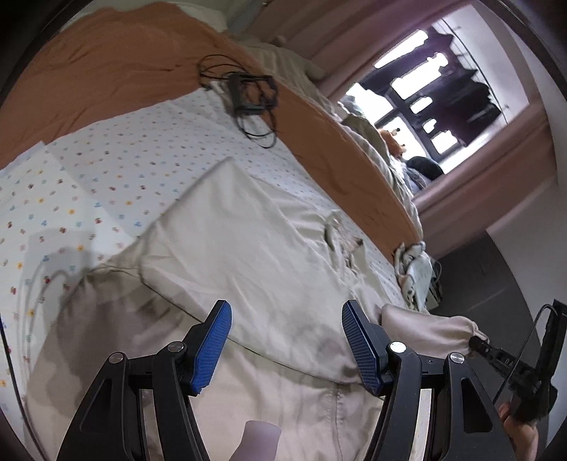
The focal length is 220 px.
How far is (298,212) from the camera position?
1.432 ft

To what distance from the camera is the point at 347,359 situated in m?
0.310

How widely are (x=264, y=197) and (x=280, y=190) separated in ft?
0.226

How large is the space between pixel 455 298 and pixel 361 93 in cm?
204.2

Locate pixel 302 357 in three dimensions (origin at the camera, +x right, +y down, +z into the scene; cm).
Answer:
(2.1, 14.4, 25.3)

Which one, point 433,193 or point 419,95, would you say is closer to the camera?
point 433,193

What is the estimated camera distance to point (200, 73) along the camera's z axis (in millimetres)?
378

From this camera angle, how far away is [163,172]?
254 millimetres

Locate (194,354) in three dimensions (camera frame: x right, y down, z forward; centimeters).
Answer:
(-3.4, 4.0, 6.7)

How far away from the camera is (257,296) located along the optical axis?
257 mm

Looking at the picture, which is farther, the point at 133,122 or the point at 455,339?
the point at 455,339

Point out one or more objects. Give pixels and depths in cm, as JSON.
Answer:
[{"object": "sleeve", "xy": [425, 326], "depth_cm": 33.1}]

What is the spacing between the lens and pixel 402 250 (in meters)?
0.815

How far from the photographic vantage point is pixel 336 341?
0.316m

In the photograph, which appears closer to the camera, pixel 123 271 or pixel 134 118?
pixel 123 271

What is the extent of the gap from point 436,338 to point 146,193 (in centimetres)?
52.0

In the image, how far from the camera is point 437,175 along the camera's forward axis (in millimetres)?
1419

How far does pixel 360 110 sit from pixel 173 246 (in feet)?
5.696
